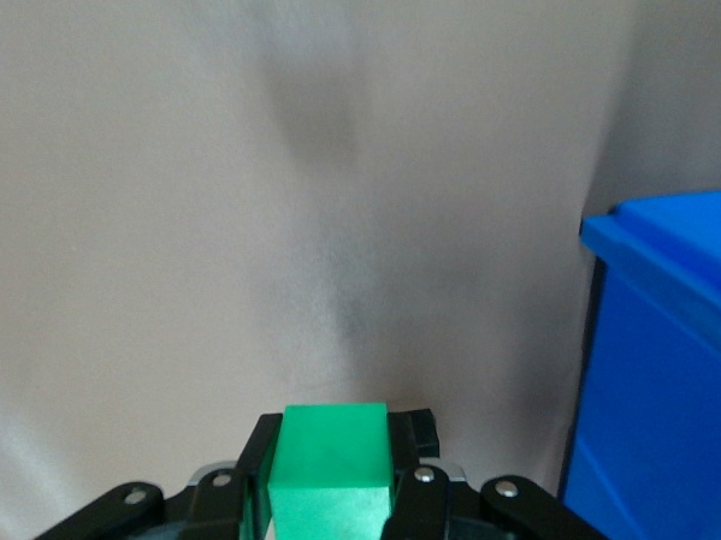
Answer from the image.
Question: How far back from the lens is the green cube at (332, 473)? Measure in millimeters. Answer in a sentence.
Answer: The distance from the camera to the green cube at (332, 473) is 132 millimetres.

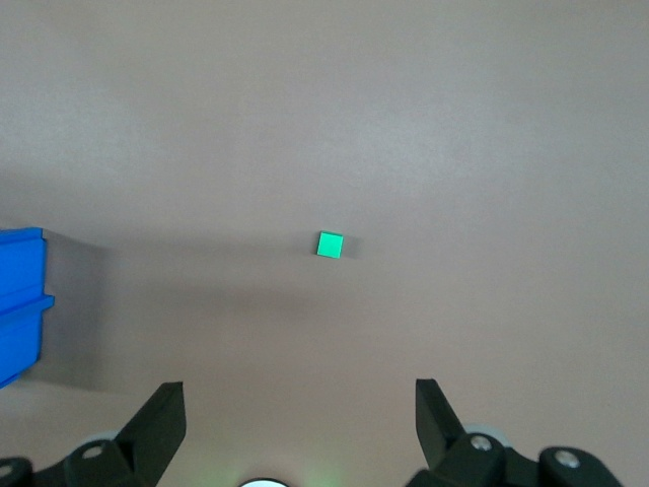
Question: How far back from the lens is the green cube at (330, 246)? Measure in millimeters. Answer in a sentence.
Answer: The distance from the camera to the green cube at (330, 246) is 609 millimetres.

